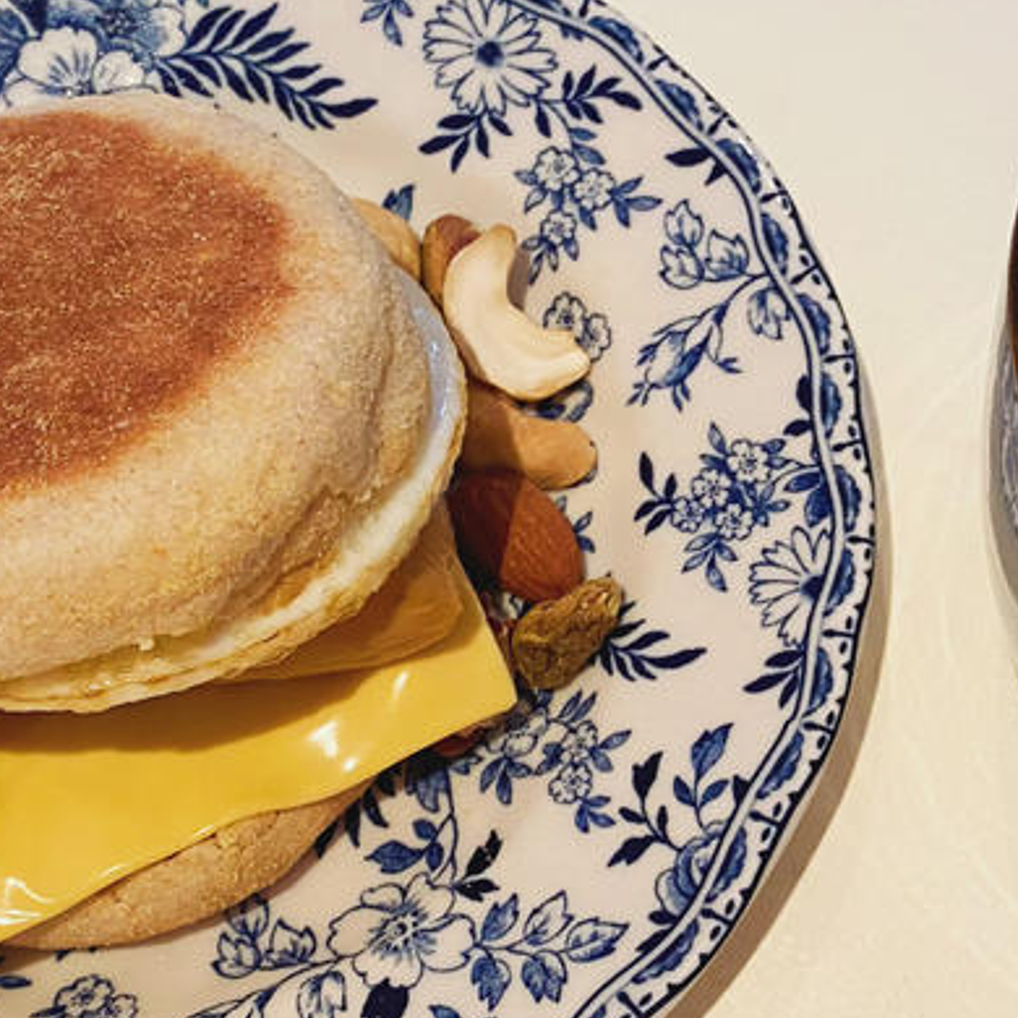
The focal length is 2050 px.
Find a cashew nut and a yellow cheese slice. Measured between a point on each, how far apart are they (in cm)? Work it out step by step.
Cashew nut: pixel (505, 322), depth: about 25.7 cm
Yellow cheese slice: pixel (50, 797), depth: about 23.9 cm
Offset in the image plane: about 7.7 cm
Depth offset = 25.7 - 23.9 = 1.8 cm
Straight-line distance = sqrt(offset in the image plane^2 + depth offset^2) = sqrt(7.7^2 + 1.8^2) = 7.9 cm
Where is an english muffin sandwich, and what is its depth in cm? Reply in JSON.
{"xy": [43, 525], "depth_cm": 21.0}
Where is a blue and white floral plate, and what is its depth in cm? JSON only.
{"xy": [416, 883], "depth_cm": 23.9}
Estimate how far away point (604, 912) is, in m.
0.222
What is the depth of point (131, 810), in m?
0.236
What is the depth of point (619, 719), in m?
0.236
